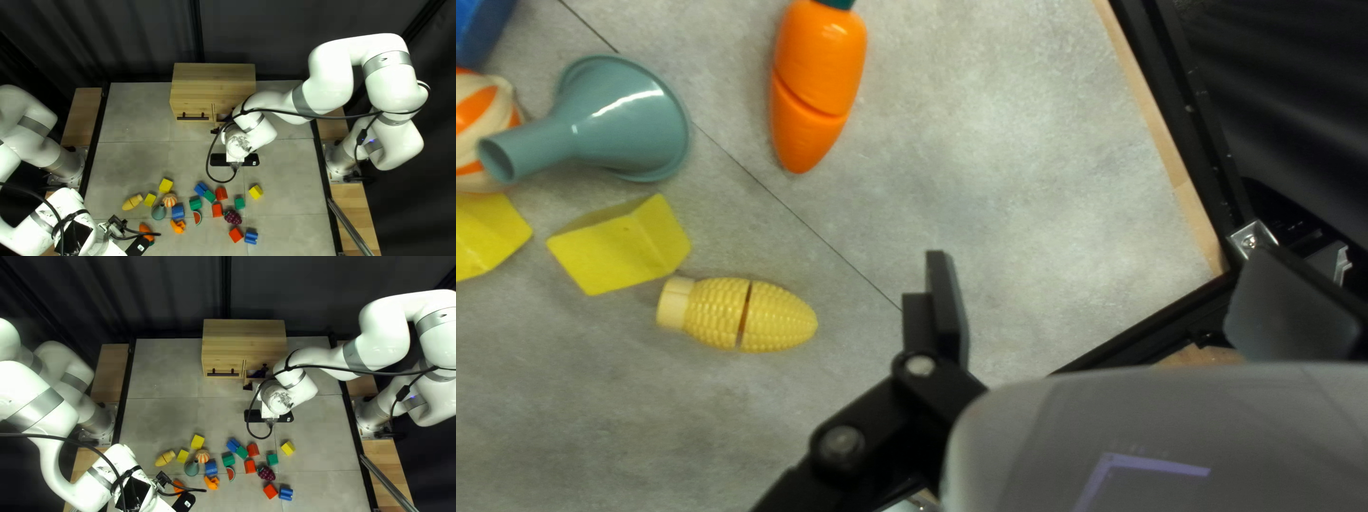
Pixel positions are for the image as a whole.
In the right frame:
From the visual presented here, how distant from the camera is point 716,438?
34.5cm

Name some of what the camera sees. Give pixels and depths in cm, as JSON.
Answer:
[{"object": "orange carrot", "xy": [822, 62], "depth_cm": 18.7}, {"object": "teal funnel", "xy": [632, 119], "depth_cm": 20.0}]

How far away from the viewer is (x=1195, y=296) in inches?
12.54

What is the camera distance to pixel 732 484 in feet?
1.233

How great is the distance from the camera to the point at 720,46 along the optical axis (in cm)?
20.8

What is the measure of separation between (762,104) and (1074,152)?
15.1 cm

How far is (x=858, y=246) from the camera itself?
27.3cm

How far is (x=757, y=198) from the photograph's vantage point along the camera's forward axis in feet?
0.817

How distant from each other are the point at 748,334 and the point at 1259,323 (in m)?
0.207

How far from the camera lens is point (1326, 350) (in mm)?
117

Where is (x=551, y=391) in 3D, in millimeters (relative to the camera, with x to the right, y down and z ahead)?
(-211, 78, 302)

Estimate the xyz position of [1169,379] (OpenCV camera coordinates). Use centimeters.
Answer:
(4.1, 1.9, 8.1)

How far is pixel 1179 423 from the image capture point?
7.3cm

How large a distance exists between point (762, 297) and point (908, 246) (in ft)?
0.262

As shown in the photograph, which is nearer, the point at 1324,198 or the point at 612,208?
the point at 612,208

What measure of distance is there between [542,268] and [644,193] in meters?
0.071

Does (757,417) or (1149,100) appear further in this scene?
(757,417)
